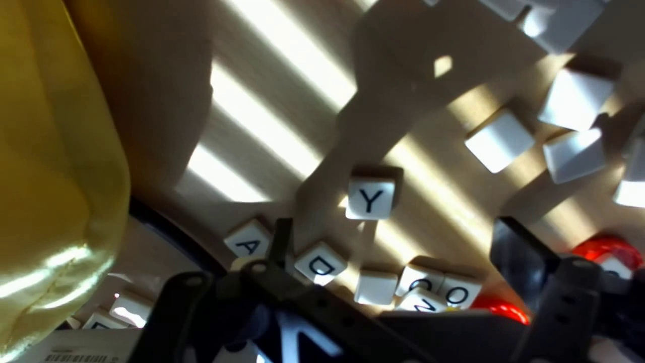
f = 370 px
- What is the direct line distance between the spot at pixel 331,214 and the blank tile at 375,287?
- roughly 4.5 centimetres
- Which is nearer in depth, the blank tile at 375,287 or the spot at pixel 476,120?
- Closer: the spot at pixel 476,120
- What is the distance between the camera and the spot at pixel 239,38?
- The depth is 12.7 centimetres.
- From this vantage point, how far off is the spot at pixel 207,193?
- 16.0 centimetres.
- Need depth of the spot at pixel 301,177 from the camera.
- Close to 15.4 centimetres.
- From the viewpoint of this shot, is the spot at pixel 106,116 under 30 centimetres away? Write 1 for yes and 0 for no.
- 1
